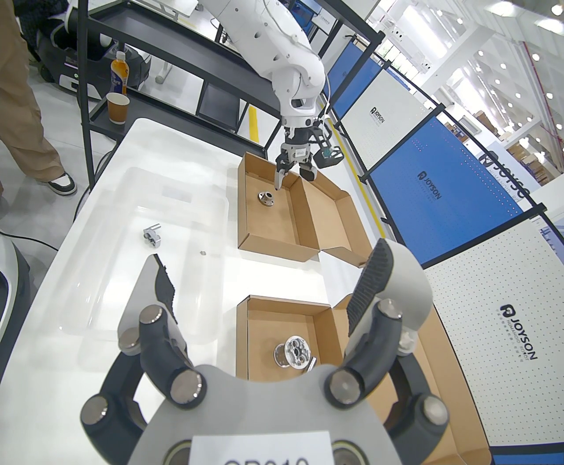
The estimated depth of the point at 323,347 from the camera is 45 cm.
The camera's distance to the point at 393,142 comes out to 261 cm.
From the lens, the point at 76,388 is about 26 cm away.
